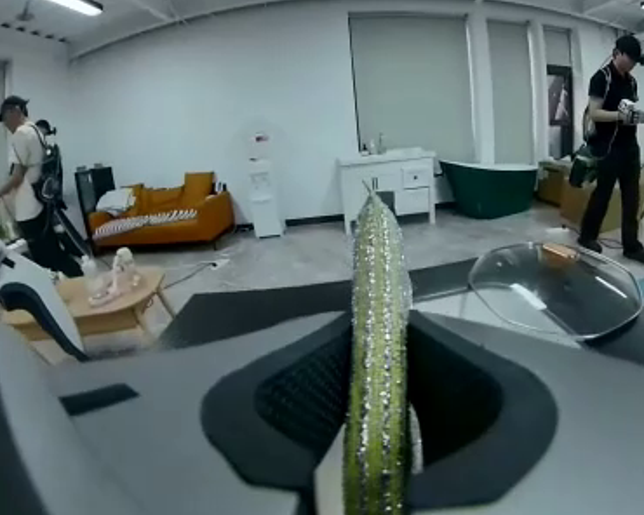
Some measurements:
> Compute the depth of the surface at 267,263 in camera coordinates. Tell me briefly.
Close to 2.62 m.
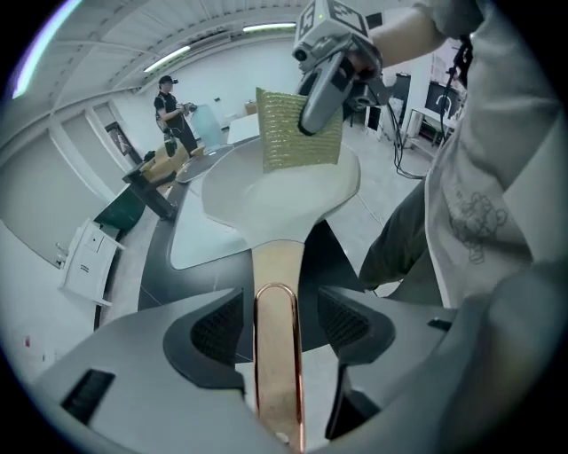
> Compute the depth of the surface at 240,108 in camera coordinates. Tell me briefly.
Close to 3.48 m.
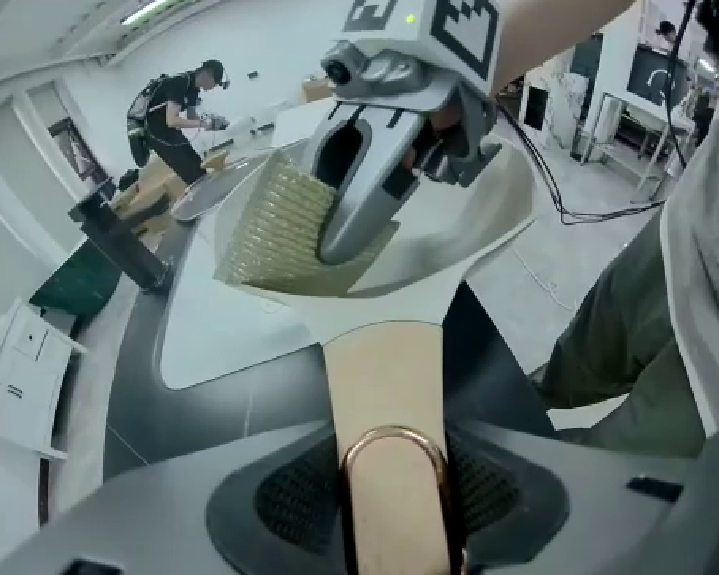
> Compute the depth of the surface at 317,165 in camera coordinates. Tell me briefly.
Close to 0.16 m.
